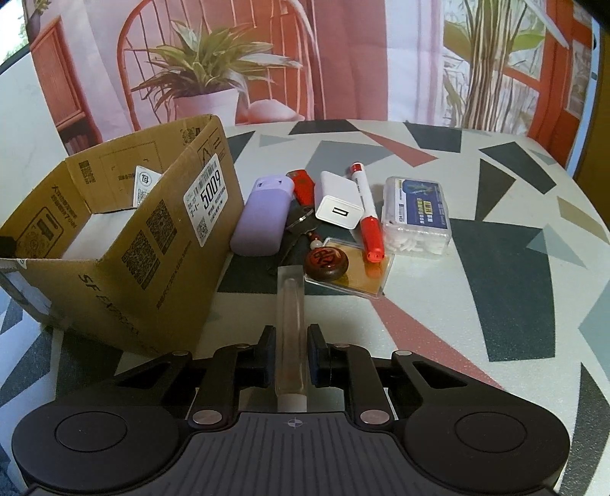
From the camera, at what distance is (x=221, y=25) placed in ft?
1.136

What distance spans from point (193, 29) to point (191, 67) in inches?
3.13

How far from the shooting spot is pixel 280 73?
0.410 metres

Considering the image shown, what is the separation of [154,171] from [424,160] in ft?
1.026

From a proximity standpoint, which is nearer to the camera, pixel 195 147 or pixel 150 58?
pixel 195 147

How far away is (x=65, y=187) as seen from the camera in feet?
0.784

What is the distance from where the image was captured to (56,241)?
23.2 centimetres

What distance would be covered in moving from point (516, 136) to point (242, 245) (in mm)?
524

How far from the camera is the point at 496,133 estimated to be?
14.90 inches

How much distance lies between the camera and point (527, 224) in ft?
0.719

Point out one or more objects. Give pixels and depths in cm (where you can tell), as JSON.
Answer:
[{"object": "white charger", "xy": [339, 206], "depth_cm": 22.6}, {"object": "lilac case", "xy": [263, 215], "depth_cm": 23.8}, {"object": "round red-and-brown charm", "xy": [326, 261], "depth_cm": 19.7}, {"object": "open cardboard box", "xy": [126, 244], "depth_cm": 10.9}, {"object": "clear plastic box", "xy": [417, 213]}, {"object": "table", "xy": [495, 289], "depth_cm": 17.8}]

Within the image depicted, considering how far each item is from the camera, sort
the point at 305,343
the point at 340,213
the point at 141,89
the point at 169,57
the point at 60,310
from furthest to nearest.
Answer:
the point at 141,89, the point at 169,57, the point at 340,213, the point at 60,310, the point at 305,343

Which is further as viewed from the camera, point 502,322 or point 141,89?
point 141,89

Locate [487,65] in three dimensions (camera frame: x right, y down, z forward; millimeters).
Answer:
(326, -335, 299)

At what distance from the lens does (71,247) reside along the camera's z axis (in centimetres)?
25.0

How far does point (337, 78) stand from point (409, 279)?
1.255 feet

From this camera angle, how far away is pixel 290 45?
0.366 meters

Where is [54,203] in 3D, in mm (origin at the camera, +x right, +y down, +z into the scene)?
(-258, -69, 226)
